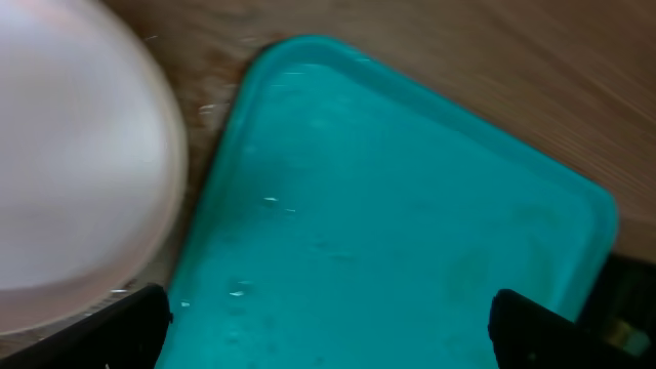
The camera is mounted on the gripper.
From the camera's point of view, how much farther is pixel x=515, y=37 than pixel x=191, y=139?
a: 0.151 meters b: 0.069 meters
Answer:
b: 0.069 meters
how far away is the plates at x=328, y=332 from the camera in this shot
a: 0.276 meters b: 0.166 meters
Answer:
a: 0.276 meters
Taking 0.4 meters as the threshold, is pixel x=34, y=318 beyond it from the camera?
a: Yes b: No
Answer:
b: No
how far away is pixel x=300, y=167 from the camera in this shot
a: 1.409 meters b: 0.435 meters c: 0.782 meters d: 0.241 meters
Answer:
d: 0.241 meters
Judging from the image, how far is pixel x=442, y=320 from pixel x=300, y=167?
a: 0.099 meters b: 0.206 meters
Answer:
b: 0.206 meters
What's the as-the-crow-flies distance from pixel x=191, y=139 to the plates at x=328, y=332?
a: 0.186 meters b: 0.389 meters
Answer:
a: 0.186 meters
